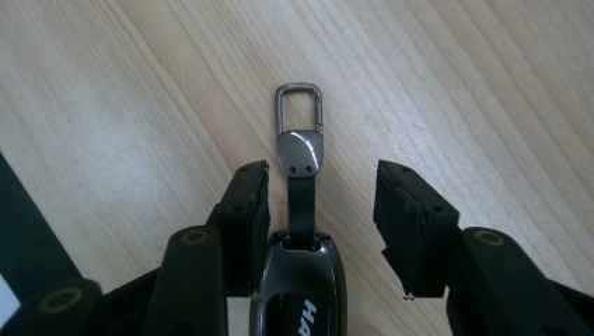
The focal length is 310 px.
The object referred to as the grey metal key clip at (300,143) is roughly four centimetres long.
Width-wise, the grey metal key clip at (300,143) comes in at two centimetres.
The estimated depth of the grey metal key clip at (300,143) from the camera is thirteen centimetres.
